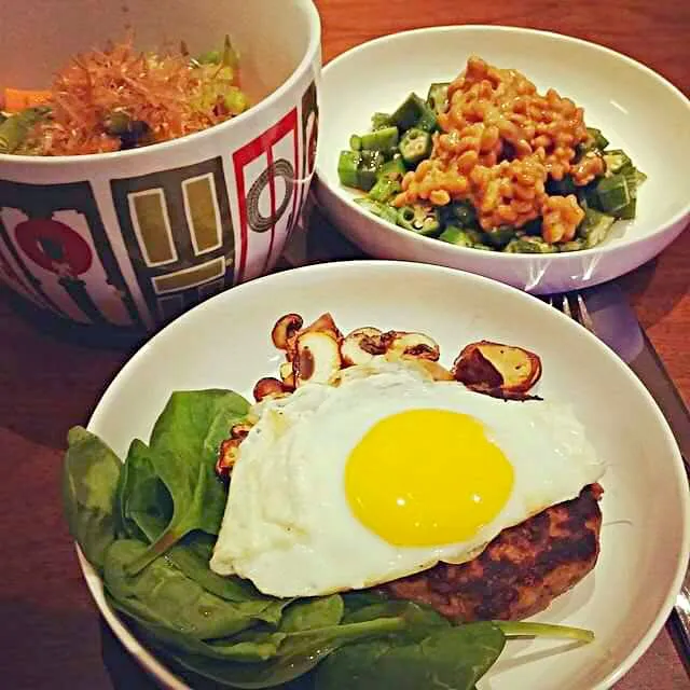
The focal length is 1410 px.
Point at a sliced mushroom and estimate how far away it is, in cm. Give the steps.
Location: (497, 369)
Edges: (453, 363), (540, 375)
Size in pixels = √((540 − 453)² + (375 − 363)²) = 88 px
True size ≈ 3.1 cm
Depth = focal length × true size / size in pixels = 1410 × 3.1 / 88 = 49.7 cm
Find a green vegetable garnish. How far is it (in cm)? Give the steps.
Location: (191, 464)
Edges: (141, 569), (208, 390)
Size in pixels = √((208 − 141)² + (569 − 390)²) = 191 px
True size ≈ 6.3 cm
Depth = focal length × true size / size in pixels = 1410 × 6.3 / 191 = 46.5 cm
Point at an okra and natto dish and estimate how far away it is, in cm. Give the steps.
Location: (493, 166)
Edges: (342, 151), (639, 185)
Size in pixels = √((639 − 342)² + (185 − 151)²) = 299 px
True size ≈ 12.8 cm
Depth = focal length × true size / size in pixels = 1410 × 12.8 / 299 = 60.4 cm
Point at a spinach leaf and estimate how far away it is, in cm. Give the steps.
Location: (285, 658)
Edges: (188, 671), (403, 623)
Size in pixels = √((403 − 188)² + (671 − 623)²) = 220 px
True size ≈ 6.4 cm
Depth = focal length × true size / size in pixels = 1410 × 6.4 / 220 = 41.0 cm
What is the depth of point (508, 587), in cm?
43.5
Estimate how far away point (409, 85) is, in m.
0.685
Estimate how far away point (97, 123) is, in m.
0.502
